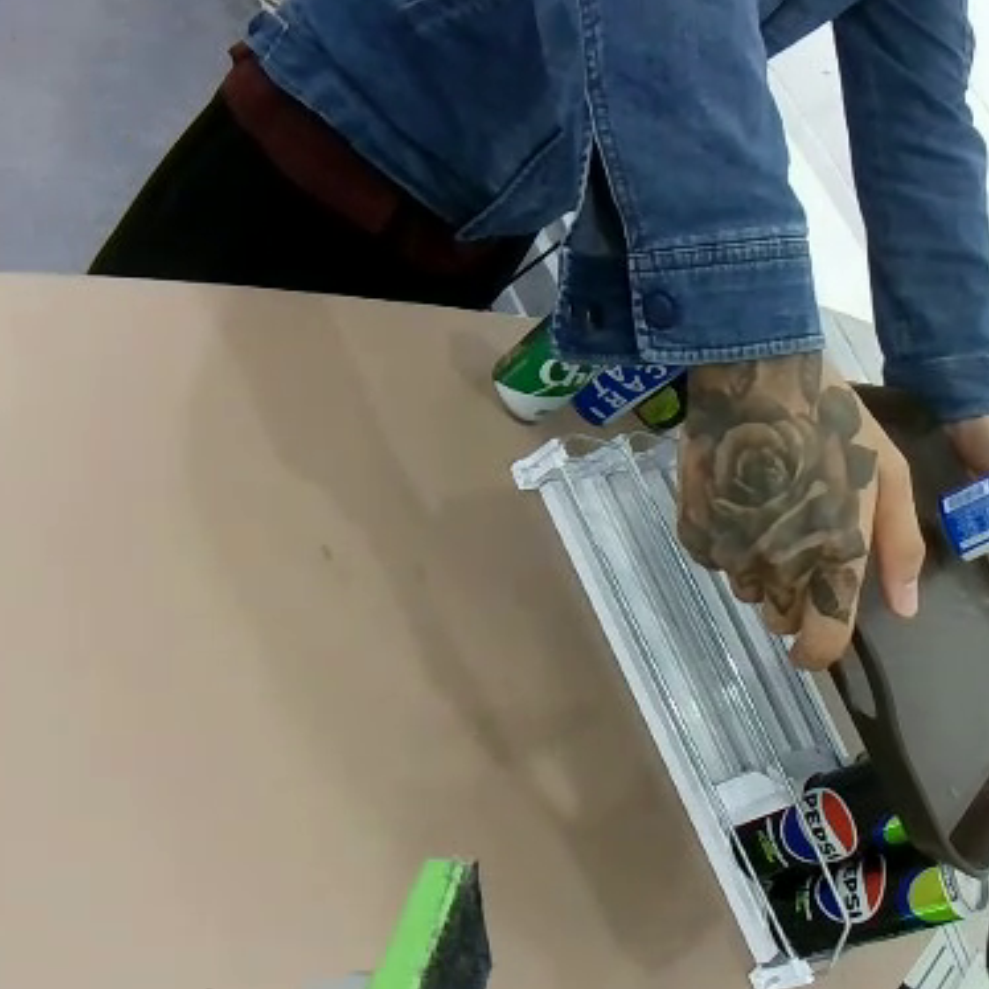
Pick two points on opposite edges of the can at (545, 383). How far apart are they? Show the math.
True size ~ 5.4 cm
Edge pixels: (512, 347), (565, 405)
Size in pixels = sqrt((565 - 512)**2 + (405 - 347)**2) = 79 px
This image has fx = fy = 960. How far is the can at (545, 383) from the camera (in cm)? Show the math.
Distance from the camera = focal length * true size / size in pixels = 960 * 5.4 / 79 = 65.6 cm
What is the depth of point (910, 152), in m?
0.665
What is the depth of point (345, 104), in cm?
55.8
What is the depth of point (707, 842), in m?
0.589
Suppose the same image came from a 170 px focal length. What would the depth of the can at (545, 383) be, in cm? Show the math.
Distance from the camera = focal length * true size / size in pixels = 170 * 5.4 / 79 = 11.6 cm
